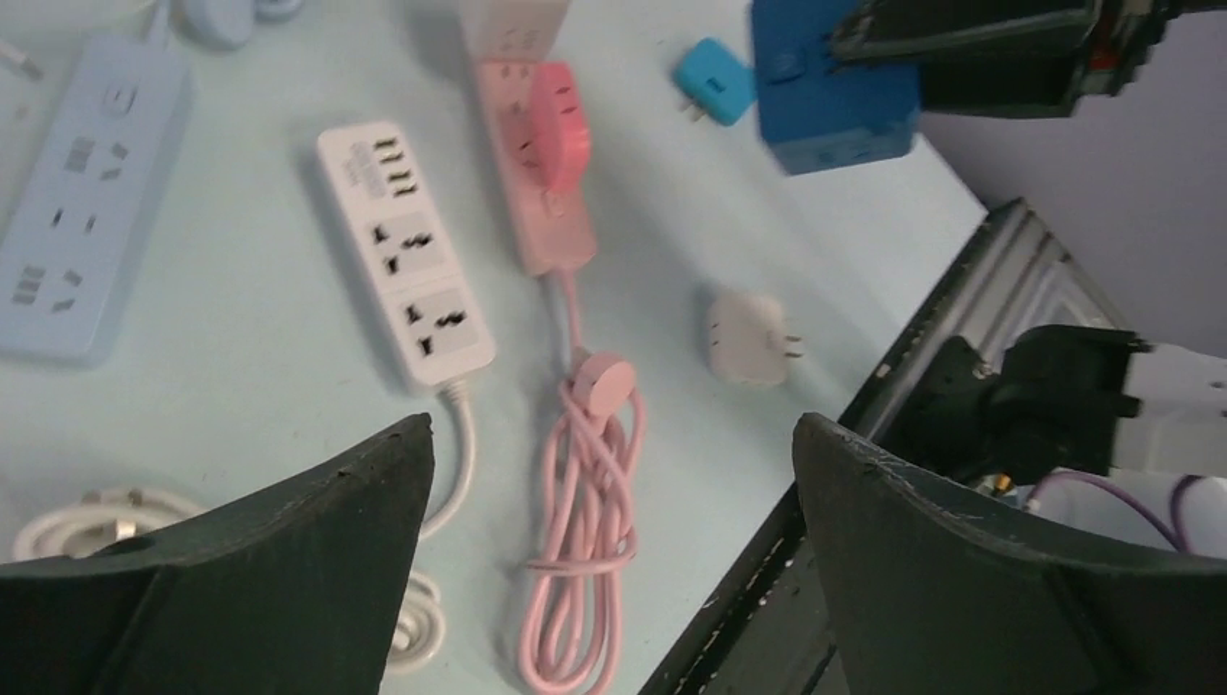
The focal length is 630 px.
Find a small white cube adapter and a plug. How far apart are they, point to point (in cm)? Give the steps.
Small white cube adapter: pixel (751, 340), depth ≈ 44.0 cm
Plug: pixel (714, 76), depth ≈ 50.1 cm
Difference in the image plane ≈ 21.5 cm
Depth difference = 50.1 − 44.0 = 6.1 cm
Distance = √(difference in the image plane² + depth difference²) = √(21.5² + 6.1²) = 22.3 cm
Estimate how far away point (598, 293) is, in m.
0.422
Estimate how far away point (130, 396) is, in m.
0.305
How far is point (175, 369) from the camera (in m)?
0.316
